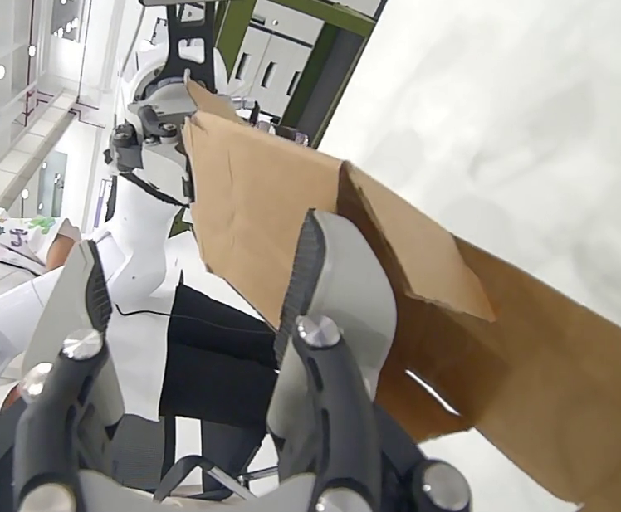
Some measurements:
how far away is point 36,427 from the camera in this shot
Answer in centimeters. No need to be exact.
6 cm
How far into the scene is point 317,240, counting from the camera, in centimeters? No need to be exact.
10 cm
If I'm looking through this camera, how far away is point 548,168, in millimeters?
306 mm
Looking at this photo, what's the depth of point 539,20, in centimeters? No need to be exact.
32 cm
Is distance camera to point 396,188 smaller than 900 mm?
yes
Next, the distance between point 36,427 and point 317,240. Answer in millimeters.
69 mm
